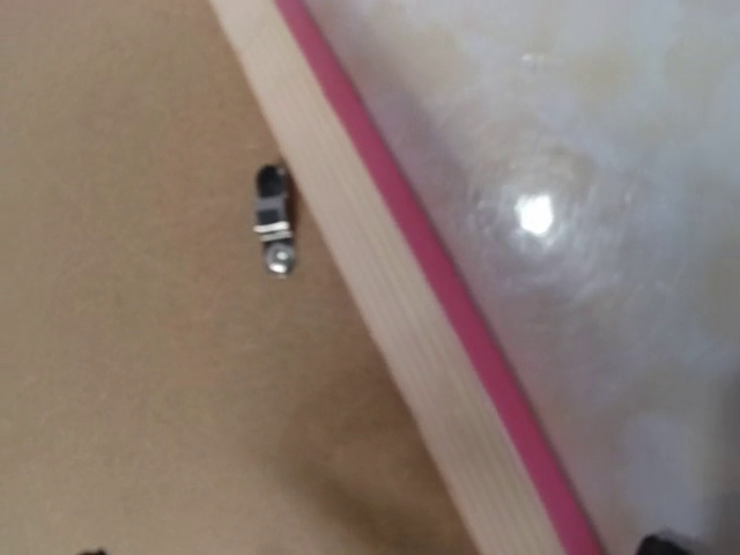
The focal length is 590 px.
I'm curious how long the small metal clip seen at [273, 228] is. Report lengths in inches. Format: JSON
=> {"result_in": 1.0}
